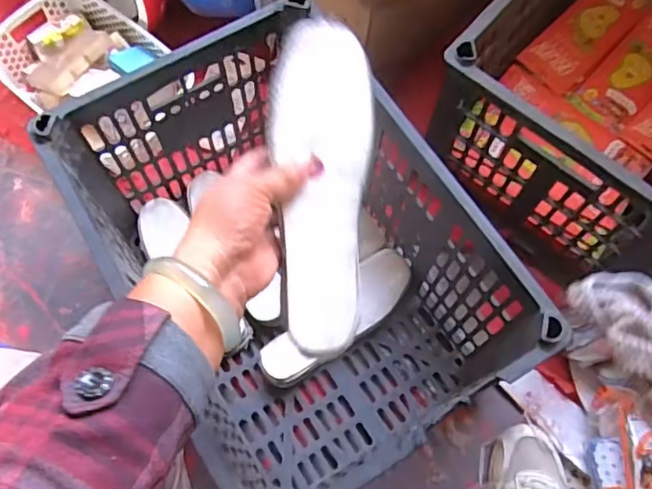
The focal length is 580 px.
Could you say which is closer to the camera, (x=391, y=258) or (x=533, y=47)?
(x=391, y=258)

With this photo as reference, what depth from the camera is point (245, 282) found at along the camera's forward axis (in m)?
0.38

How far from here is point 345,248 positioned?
427 mm

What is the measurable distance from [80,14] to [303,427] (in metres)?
0.74

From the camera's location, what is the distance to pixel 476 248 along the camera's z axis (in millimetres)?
608

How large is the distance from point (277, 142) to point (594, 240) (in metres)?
0.52

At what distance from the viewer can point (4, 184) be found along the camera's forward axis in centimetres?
89.6

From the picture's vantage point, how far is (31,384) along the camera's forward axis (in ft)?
0.99

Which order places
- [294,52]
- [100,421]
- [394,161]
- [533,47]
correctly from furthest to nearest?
[533,47] > [394,161] > [294,52] > [100,421]

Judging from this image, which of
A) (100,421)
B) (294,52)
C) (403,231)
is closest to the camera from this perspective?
(100,421)

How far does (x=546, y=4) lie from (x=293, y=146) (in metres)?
0.59

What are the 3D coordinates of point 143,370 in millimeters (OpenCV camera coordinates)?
(-98, 67, 304)

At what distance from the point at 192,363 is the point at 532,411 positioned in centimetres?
59.0

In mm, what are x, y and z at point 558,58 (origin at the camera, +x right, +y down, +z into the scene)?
(354, -282, 896)

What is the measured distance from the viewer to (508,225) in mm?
852

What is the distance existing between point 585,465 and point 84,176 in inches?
27.86

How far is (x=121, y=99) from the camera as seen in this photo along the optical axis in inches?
25.59

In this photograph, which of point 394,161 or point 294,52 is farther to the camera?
point 394,161

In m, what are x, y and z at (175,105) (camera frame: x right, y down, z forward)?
(-0.180, -0.166, 0.701)

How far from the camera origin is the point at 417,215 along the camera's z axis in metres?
0.70

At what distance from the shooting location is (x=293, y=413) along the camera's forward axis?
758 millimetres

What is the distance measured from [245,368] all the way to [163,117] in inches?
13.42
